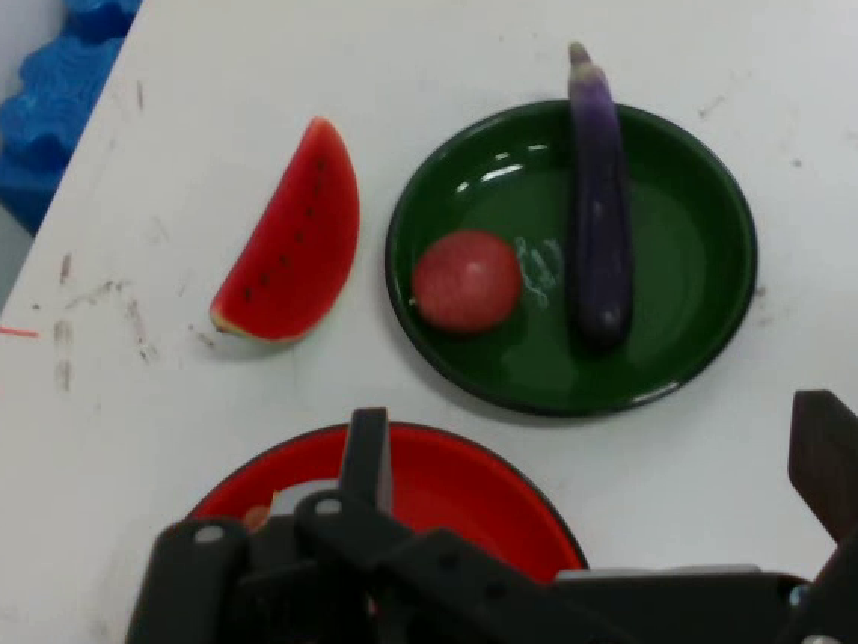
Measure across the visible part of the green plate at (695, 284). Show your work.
Real span ≈ 22.0 cm
Edge pixels: (385, 258), (756, 258)
Span in the image = 756 − 385 = 371 px
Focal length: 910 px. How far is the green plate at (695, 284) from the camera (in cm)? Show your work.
Depth = focal length × real span ÷ span in the image = 910 × 22.0 ÷ 371 = 54.0 cm
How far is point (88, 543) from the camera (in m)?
0.527
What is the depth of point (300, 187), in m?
0.540
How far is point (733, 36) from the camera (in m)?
0.644
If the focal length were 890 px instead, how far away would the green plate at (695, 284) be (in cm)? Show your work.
Depth = focal length × real span ÷ span in the image = 890 × 22.0 ÷ 371 = 52.8 cm
